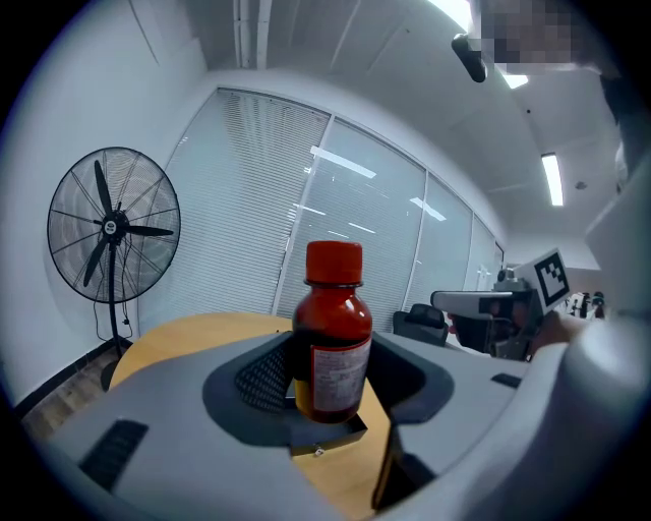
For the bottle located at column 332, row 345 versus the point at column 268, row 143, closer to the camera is the bottle located at column 332, row 345.
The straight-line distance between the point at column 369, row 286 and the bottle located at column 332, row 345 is 118.9cm.
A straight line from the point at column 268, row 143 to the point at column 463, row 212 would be 227.5cm long.
